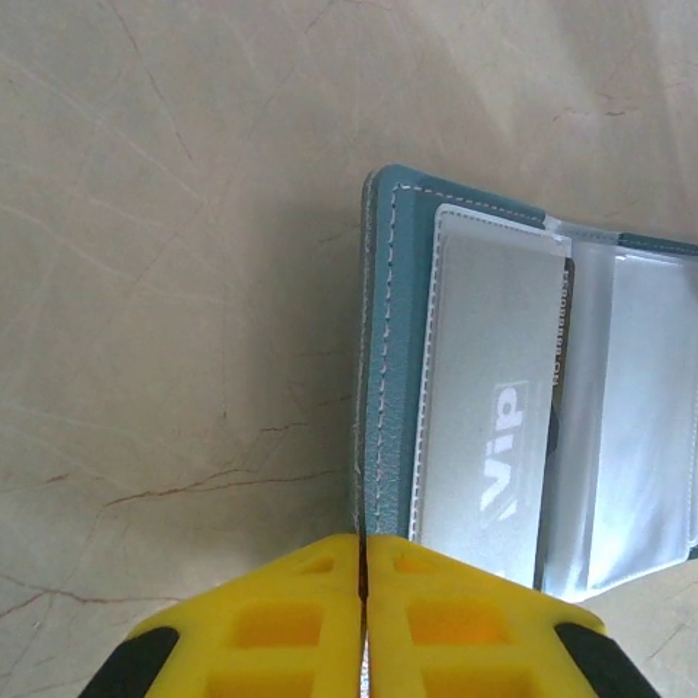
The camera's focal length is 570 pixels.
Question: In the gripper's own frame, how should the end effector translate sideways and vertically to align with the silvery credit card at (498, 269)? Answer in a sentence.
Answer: Move 27mm to the right and 37mm up.

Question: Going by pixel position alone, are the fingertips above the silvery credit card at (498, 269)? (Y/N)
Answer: N.

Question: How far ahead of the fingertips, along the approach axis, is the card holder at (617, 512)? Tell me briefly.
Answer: Around 52mm forward.

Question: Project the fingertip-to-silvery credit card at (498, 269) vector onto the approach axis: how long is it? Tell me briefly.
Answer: 40mm forward.

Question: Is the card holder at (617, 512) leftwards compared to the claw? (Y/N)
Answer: N

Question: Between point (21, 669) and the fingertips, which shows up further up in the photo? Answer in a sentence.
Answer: In the photo, the fingertips appear further up.

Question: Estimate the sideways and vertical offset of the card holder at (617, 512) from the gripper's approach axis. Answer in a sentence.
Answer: Shift 70mm to the right and 36mm down.

